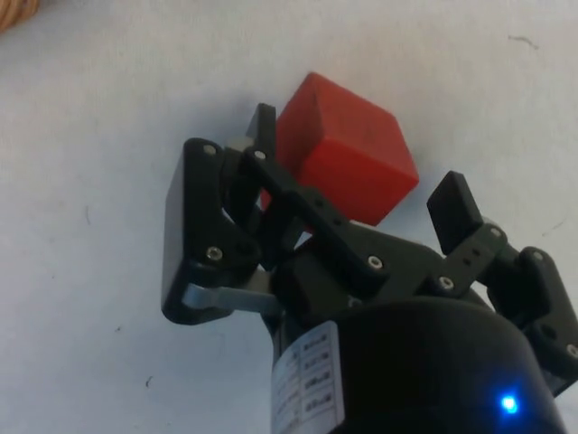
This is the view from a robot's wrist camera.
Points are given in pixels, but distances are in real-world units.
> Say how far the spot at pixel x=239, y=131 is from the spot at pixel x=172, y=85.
about 38 mm
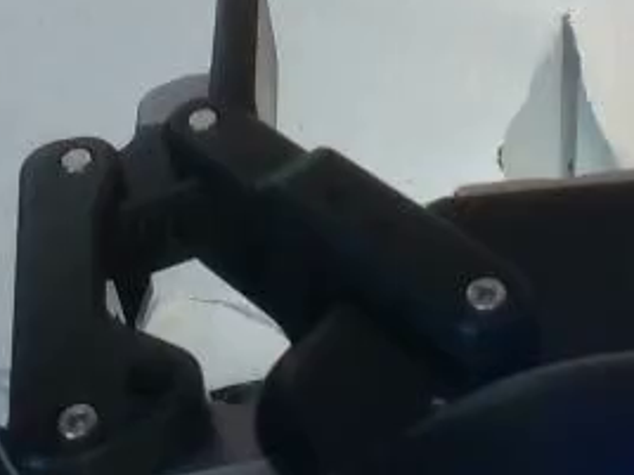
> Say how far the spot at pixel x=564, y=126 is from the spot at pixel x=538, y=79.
about 34 mm
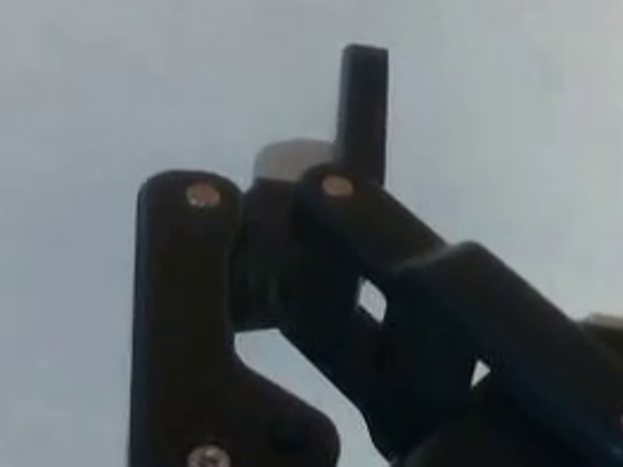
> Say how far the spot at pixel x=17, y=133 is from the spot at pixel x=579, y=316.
about 220 mm
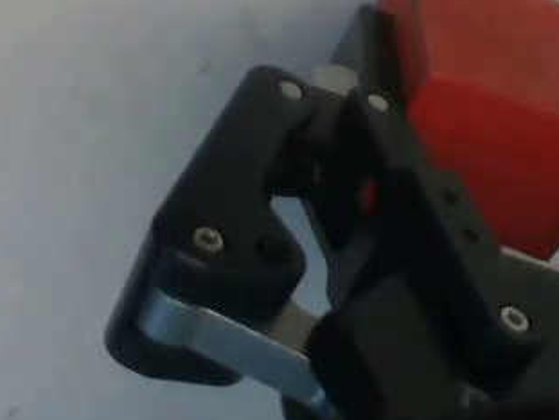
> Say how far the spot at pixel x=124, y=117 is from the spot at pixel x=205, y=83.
about 24 mm
